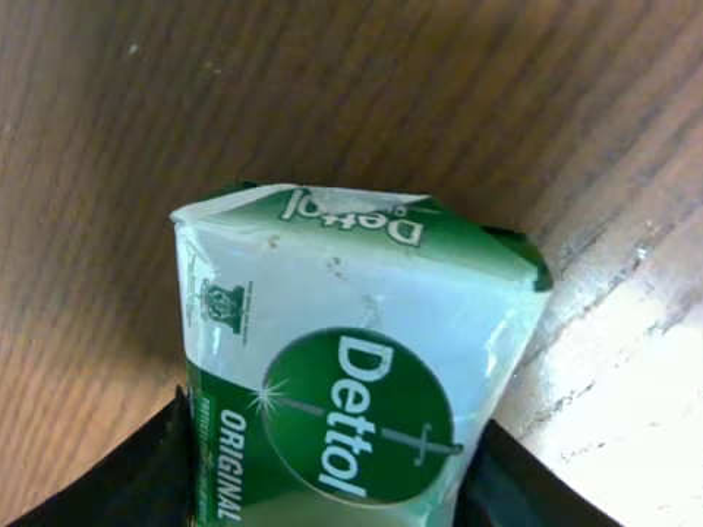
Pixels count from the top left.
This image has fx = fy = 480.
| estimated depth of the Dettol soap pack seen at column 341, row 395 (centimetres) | 6.9 |
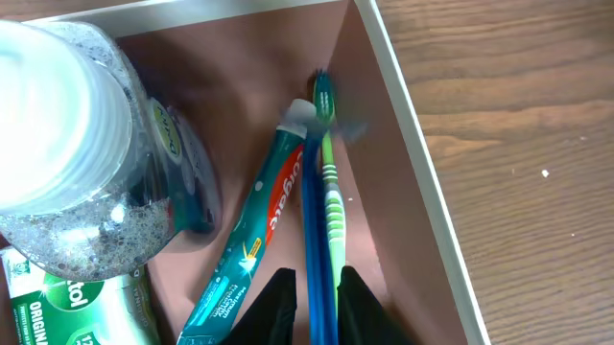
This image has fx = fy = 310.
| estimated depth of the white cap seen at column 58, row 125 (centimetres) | 6.2 |
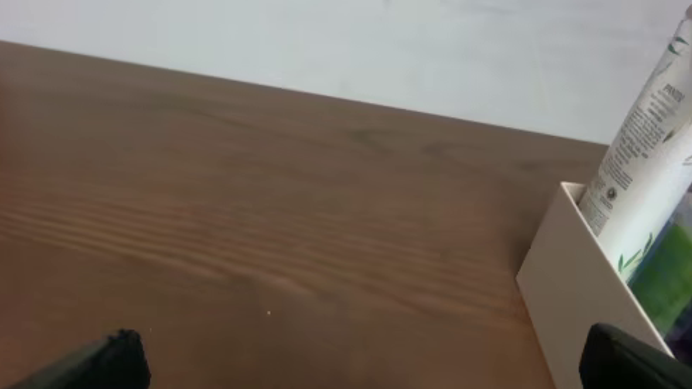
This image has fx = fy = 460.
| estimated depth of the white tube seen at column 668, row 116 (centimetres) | 23.7 |
